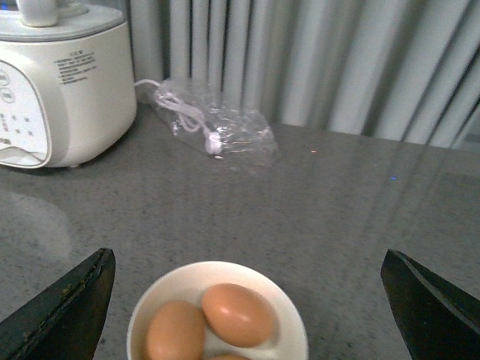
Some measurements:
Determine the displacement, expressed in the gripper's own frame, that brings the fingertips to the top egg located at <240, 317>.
1 cm right, then 13 cm down, then 8 cm forward.

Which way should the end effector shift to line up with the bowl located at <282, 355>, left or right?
Right.

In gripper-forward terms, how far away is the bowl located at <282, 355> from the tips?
7 cm.

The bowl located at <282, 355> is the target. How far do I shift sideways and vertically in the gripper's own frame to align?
4 cm right, then 15 cm down.

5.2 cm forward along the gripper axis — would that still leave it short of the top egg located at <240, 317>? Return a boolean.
True

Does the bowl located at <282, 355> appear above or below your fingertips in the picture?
Below.

